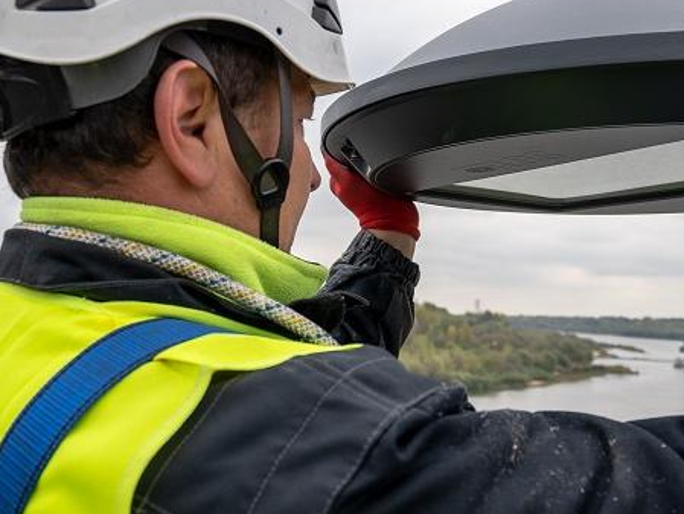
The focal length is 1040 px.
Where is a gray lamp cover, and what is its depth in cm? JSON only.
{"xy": [608, 99], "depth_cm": 88.6}
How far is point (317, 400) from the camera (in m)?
0.573
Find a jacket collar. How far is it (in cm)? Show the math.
Position in the image: (134, 275)
Endpoints: (0, 246), (343, 308)
Apparent size = √((343 - 0)² + (308 - 246)²) = 349 px
Physical size ≈ 23.0 cm
Depth = focal length × physical size / apparent size = 1040 × 23.0 / 349 = 68.5 cm
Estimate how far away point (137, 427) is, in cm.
56.5
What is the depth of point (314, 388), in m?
0.579
